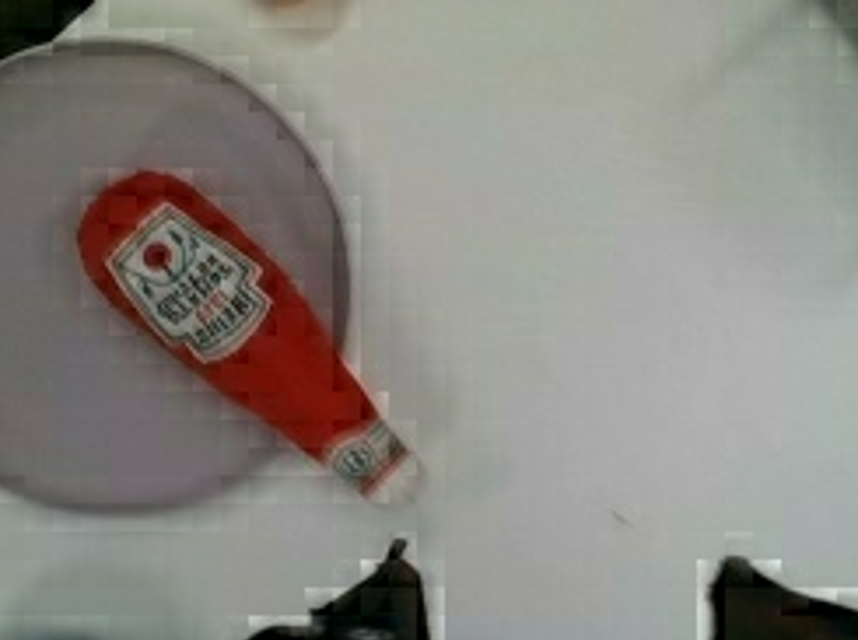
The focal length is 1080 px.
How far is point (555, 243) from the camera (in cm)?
58.0
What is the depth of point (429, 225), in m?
0.57
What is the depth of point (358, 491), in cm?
55.7
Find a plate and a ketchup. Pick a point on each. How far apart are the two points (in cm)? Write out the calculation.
Plate: at (8, 351), depth ≈ 54.7 cm
Ketchup: at (236, 330), depth ≈ 51.8 cm
Gap in the image plane ≈ 11.9 cm
Depth gap = 54.7 − 51.8 = 2.9 cm
Distance = √(gap in the image plane² + depth gap²) = √(11.9² + 2.9²) = 12.2 cm
